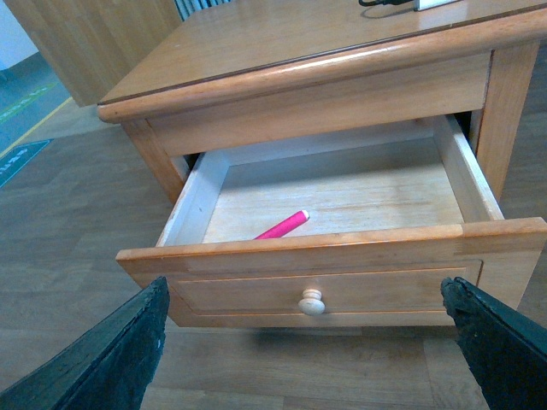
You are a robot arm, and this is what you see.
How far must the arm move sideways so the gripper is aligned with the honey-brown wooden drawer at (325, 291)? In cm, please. right: 4.0 cm
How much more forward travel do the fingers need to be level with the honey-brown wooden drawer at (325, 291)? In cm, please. 16.7 cm
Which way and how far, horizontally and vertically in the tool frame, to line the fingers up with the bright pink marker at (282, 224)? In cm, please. right: 0.2 cm, then down: 17.2 cm
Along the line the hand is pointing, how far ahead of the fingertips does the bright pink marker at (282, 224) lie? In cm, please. 30.3 cm
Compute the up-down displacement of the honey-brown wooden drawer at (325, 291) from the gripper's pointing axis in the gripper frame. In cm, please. down: 16.2 cm
